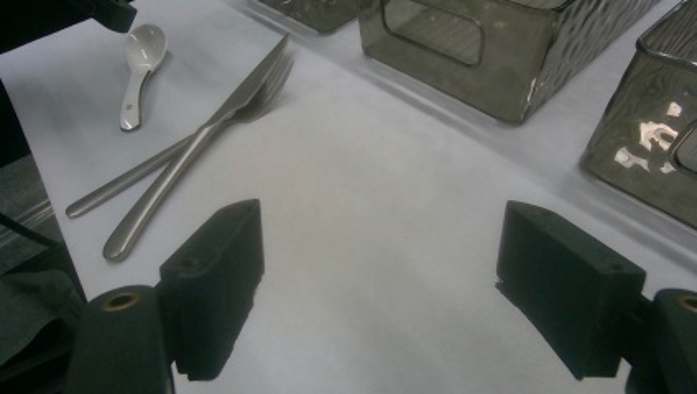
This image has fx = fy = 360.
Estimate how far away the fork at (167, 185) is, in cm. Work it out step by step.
Actual span: about 20.0 cm
Edge pixels: (104, 257), (285, 55)
Span in the image = sqrt((285 - 104)^2 + (257 - 55)^2) = 271 px
Depth = focal length * actual span / span in the image = 360 * 20.0 / 271 = 26.6 cm
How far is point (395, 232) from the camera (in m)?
0.200
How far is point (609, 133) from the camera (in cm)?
18.0
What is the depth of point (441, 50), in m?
0.236
